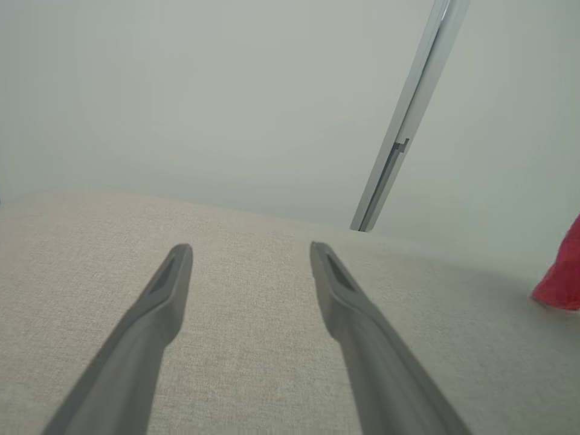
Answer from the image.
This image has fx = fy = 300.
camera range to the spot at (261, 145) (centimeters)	70.7
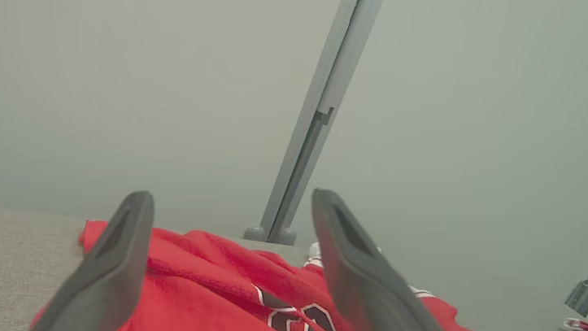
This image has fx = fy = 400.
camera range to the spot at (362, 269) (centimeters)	8.1
